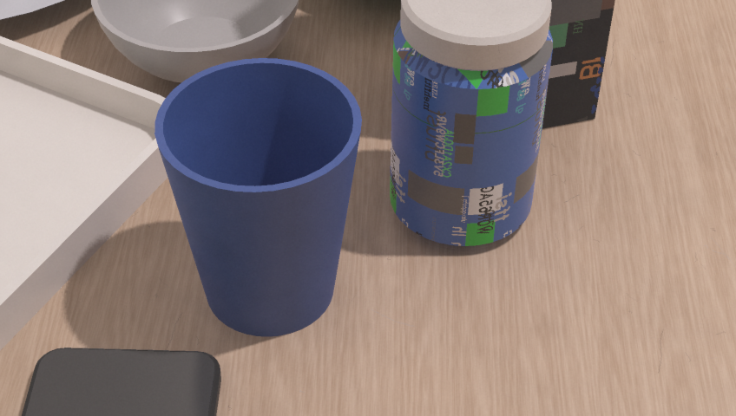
(1) Quick one: depth of the cup at pixel <262, 229>?
Solution: 44.2 centimeters.
(2) Quick one: depth of the bowl at pixel <193, 32>?
Solution: 63.0 centimeters.
(3) Quick one: depth of the jar at pixel <468, 115>?
Solution: 47.4 centimeters.
(4) Quick one: depth of the point at <250, 179>?
Solution: 50.7 centimeters.
(5) Quick one: depth of the point at <252, 18>?
Solution: 63.2 centimeters.
(6) Quick one: depth of the point at <273, 99>?
Solution: 48.6 centimeters.
(7) Camera-to-point at <108, 299> range?
Solution: 50.9 centimeters.
